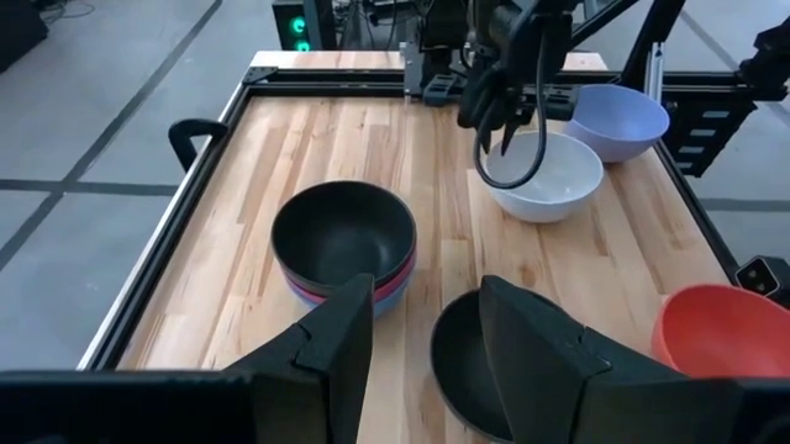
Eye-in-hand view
Relative to the gripper, the blue bowl at pixel <388, 302> is on the left.
From the jaws, the black round bowl at pixel <343, 227> is off to the left as seen in the photo.
Horizontal side of the white bowl at pixel <541, 202> where the fingertips appear: left
The way the blue bowl at pixel <388, 302> must go, vertically in the frame, to land at the black round bowl at pixel <343, 227> is up.
